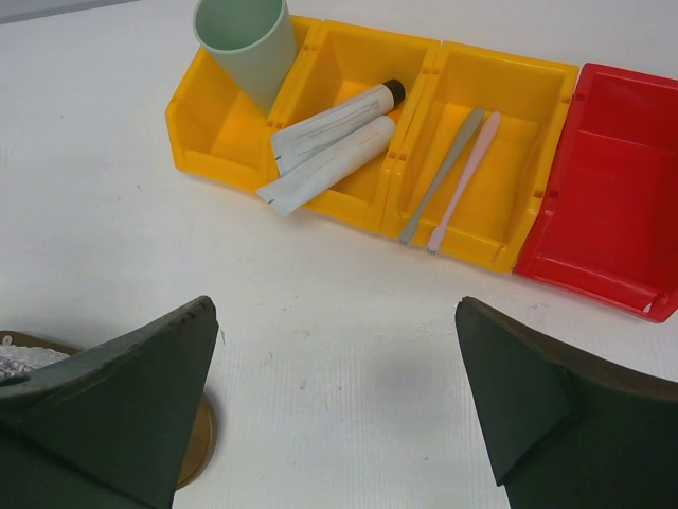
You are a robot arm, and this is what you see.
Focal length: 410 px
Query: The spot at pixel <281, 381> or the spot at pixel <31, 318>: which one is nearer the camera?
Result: the spot at pixel <281, 381>
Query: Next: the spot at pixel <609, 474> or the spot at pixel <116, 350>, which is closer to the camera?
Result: the spot at pixel <609, 474>
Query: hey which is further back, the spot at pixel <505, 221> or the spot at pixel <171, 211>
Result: the spot at pixel <171, 211>
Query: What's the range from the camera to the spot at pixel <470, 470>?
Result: 34.8 centimetres
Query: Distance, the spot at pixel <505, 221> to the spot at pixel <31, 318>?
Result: 53.2 centimetres
